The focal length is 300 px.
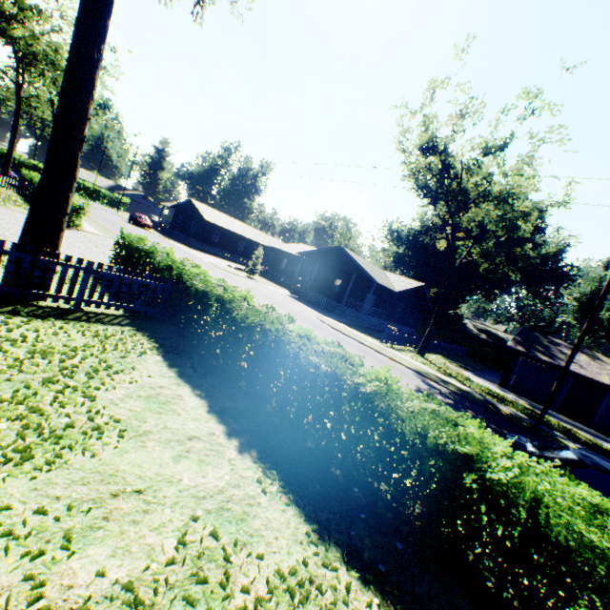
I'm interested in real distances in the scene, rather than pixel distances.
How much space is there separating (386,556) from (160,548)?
2.80 m

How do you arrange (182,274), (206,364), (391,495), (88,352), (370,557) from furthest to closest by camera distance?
1. (182,274)
2. (206,364)
3. (88,352)
4. (391,495)
5. (370,557)

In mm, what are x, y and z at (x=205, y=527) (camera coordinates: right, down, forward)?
(-1100, 2457, 3367)

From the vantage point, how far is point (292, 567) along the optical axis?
3.24 metres

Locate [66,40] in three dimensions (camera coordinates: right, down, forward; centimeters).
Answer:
(-2605, -2886, 3328)

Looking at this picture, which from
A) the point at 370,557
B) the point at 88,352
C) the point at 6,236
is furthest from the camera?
the point at 6,236

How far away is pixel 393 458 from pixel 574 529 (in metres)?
2.07

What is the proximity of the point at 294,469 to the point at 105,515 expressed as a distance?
8.52 ft

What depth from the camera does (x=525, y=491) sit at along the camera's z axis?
364 cm

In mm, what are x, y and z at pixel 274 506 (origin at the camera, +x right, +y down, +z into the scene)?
(-398, 2670, 4039)

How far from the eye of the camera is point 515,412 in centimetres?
1675

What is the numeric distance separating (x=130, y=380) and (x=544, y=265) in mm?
57876

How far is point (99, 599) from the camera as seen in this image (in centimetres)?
244

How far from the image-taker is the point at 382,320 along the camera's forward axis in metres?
32.9

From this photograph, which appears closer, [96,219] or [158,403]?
[158,403]

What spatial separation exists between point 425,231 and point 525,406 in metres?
32.7

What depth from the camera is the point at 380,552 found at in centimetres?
399

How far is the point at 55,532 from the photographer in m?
2.76

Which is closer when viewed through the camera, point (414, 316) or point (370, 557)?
point (370, 557)

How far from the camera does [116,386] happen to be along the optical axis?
5180 millimetres

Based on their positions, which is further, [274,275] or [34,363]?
[274,275]

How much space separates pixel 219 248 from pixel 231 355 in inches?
1743

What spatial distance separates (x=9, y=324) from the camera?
18.9 feet
